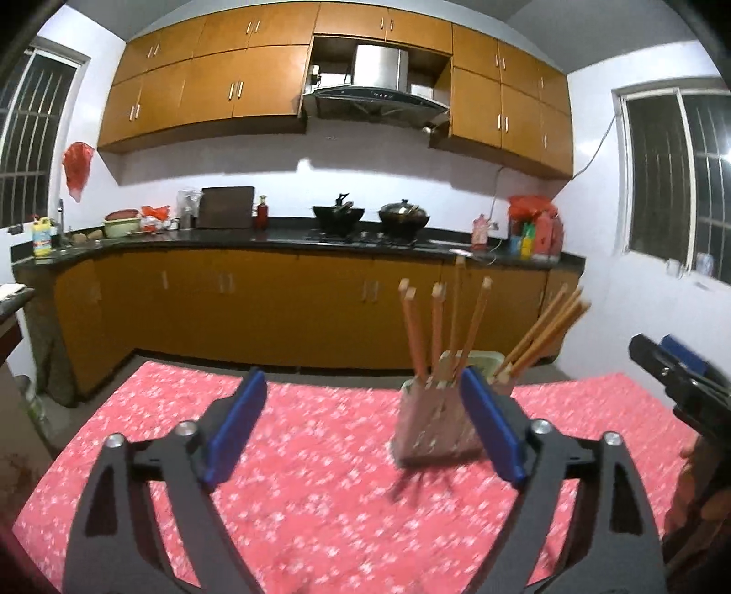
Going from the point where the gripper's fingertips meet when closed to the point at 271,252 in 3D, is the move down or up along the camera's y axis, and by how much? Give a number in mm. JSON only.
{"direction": "up", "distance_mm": 256}

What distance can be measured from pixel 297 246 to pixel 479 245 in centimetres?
130.3

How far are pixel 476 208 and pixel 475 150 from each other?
46.0 centimetres

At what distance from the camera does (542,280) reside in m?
1.54

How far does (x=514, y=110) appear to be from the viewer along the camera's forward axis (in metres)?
1.39

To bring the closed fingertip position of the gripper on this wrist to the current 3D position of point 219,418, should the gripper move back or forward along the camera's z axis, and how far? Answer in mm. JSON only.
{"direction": "back", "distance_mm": 57}

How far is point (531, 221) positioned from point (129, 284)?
276.0 cm

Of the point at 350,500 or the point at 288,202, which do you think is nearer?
the point at 350,500

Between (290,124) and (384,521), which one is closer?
(384,521)

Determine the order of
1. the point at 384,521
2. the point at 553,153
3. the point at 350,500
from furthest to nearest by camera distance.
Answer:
the point at 553,153, the point at 350,500, the point at 384,521

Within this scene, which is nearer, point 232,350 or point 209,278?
point 209,278

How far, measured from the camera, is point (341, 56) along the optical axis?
1392mm

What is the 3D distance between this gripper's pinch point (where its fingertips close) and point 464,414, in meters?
0.22

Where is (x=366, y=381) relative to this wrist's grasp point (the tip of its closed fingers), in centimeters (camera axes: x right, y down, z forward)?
(1.1, 44.4, 142.7)

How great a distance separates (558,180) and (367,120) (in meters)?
1.58

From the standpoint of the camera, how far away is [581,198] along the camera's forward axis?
1522 mm

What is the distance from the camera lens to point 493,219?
196.6cm

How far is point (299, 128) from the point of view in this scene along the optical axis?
5.020 ft

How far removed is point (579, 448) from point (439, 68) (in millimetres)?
2208

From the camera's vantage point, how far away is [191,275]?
4.219 feet

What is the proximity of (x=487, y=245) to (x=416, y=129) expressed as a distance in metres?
1.00

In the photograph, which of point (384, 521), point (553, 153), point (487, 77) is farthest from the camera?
point (553, 153)

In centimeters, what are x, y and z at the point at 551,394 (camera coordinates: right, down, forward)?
(39.4, 20.3, 47.0)

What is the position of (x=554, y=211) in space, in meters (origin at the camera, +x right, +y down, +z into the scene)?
(1.469, -0.664, 1.727)

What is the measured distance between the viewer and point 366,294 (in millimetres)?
1438

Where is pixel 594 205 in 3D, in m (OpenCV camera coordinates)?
(1.627, -0.654, 1.402)

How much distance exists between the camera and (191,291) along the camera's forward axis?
51.65 inches
